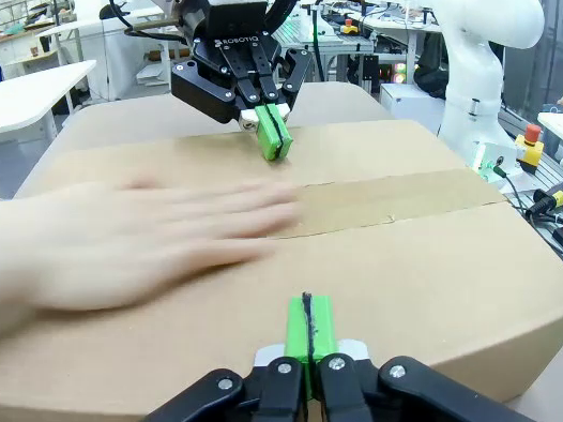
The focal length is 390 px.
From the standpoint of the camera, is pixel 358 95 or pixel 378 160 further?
pixel 358 95

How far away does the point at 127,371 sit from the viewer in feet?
0.44

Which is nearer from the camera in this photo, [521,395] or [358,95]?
[521,395]

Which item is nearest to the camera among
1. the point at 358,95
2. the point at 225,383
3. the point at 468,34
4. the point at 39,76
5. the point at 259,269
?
the point at 225,383

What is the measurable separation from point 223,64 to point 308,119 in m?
0.35

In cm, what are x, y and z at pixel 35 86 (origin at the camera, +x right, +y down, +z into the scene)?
(-75.4, -38.2, 98.1)

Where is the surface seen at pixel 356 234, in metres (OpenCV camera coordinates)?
(0.043, 0.013, 0.220)

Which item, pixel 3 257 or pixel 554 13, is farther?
pixel 554 13

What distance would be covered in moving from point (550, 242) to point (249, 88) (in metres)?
0.60

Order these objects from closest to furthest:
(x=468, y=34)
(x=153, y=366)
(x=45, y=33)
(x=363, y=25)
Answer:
(x=153, y=366), (x=468, y=34), (x=363, y=25), (x=45, y=33)

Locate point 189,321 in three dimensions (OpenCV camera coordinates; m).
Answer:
(-0.038, 0.047, 0.156)

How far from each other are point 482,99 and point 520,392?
55.9 cm

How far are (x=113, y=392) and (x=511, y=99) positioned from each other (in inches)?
157.38

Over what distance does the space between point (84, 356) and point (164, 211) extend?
0.09 m

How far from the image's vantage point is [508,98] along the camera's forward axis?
3211mm

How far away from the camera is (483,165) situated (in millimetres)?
686

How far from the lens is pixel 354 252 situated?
208 mm

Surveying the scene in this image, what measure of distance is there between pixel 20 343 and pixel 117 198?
0.09 m

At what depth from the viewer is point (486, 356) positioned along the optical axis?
0.520ft

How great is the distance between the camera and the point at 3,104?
34.25 inches

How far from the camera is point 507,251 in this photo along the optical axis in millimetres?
203

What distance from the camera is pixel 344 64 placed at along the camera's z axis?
7.387 feet

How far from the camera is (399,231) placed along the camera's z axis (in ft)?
0.72
